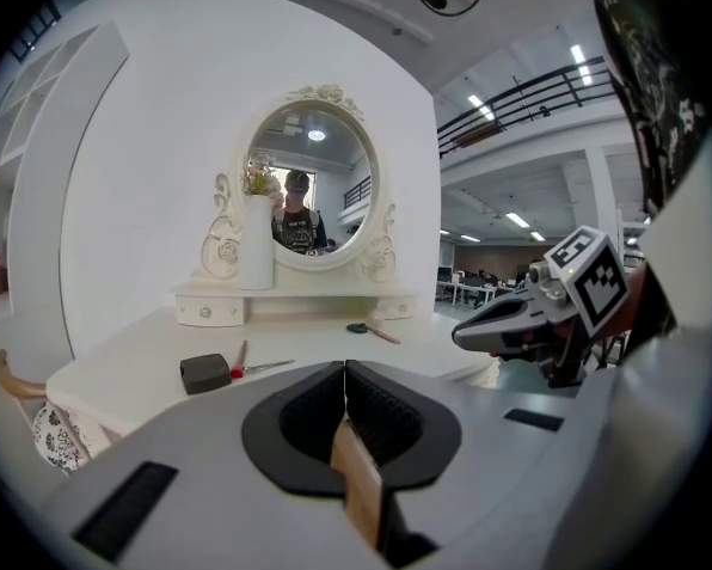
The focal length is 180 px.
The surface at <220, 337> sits 31.9 centimeters from the camera.
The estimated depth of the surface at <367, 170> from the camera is 63.9 centimeters.
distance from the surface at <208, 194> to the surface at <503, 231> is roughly 667.8 centimeters
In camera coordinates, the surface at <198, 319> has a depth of 33.5 centimeters.
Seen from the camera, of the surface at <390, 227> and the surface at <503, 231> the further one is the surface at <503, 231>.
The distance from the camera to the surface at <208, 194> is 39.2 centimeters.
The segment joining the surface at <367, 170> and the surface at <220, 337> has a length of 73.5 centimeters.
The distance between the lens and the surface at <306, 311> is 57.5 centimeters.
